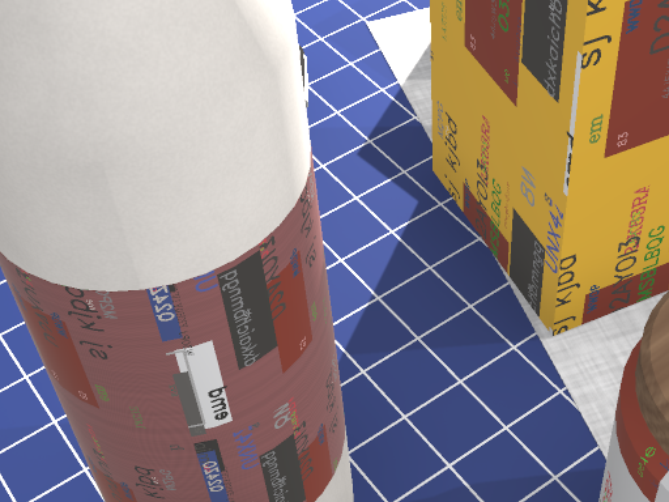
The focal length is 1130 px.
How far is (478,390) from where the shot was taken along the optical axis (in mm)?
392

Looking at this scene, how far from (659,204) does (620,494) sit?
0.381 feet

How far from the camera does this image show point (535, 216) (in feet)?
1.252

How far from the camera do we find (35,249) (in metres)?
0.230

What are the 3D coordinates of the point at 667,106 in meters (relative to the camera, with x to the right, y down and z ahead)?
(0.101, -0.044, 0.342)

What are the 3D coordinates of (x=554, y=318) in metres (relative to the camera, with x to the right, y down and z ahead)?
(0.077, 0.024, 0.396)

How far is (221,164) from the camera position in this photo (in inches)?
8.60

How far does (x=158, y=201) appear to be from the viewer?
21.7 cm

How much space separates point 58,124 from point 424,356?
0.224 metres

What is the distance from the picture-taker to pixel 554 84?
0.334 meters

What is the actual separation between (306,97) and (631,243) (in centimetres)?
16.8

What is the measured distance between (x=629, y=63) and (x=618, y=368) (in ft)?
0.391

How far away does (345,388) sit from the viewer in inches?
15.61

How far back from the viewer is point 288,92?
0.229 meters

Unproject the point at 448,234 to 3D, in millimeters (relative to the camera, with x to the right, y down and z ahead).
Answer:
(45, -6, 443)

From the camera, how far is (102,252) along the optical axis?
8.86 inches
